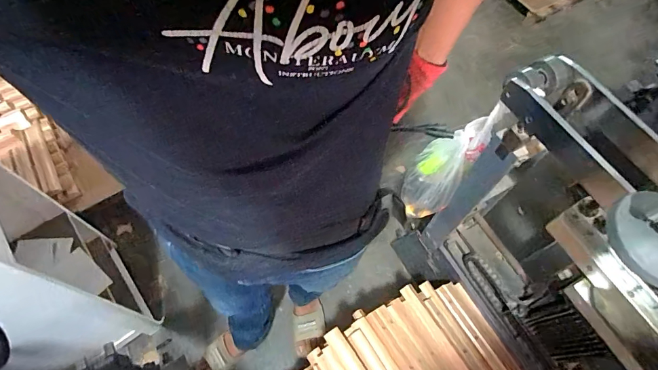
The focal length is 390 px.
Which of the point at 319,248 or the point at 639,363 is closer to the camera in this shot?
the point at 319,248

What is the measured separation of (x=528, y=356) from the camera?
81.8 centimetres

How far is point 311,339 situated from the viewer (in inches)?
48.14

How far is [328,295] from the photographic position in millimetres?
1293

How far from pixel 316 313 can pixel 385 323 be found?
45.4 cm

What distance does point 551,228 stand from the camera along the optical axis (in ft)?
2.124

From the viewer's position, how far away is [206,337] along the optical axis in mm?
1287

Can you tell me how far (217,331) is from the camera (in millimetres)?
1209

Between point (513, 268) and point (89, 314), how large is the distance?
969 millimetres

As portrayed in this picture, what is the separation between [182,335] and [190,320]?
0.208ft

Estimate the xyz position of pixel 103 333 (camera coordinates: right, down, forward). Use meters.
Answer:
(-0.527, 0.346, 0.900)

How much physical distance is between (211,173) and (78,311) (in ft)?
2.531

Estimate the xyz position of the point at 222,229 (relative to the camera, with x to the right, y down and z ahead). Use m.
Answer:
(-0.100, 0.042, 0.364)

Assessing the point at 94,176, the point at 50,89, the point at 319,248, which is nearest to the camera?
the point at 50,89

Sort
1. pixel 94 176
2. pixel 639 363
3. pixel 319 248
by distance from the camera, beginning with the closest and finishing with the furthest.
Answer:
pixel 319 248 → pixel 639 363 → pixel 94 176

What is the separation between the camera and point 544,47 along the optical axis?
6.202 ft

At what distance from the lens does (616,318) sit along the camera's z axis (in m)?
0.584

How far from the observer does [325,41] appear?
16.8 centimetres

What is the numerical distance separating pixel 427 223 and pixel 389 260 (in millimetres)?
405

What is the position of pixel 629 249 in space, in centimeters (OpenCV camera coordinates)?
(28.7, 6.2, 36.8)

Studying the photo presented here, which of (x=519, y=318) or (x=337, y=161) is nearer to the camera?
(x=337, y=161)

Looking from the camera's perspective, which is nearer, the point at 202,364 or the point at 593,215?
the point at 593,215

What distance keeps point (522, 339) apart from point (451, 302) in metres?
0.163
